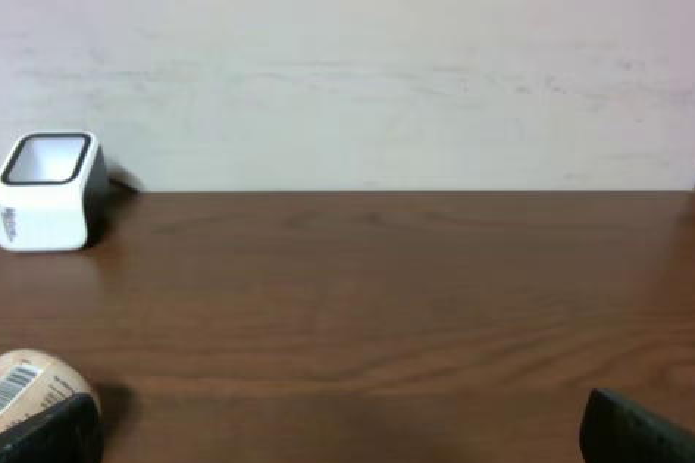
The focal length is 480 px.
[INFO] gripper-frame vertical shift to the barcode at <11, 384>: Down: 3.1 inches.
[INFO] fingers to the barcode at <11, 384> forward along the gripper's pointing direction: 4.4 inches.
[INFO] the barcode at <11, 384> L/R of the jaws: Left.
